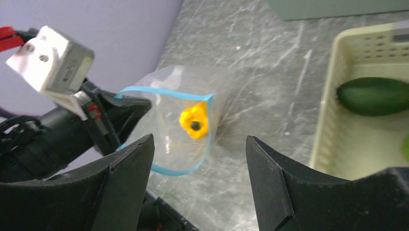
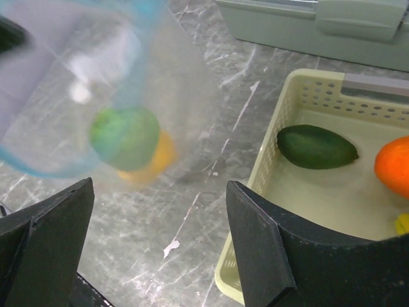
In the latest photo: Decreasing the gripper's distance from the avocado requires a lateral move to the right.
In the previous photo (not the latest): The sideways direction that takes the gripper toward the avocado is right.
